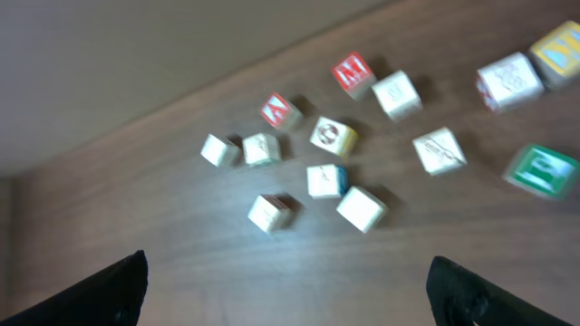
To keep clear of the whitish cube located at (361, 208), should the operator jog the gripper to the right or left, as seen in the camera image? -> left
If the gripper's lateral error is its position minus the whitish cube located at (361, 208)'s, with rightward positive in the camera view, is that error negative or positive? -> negative
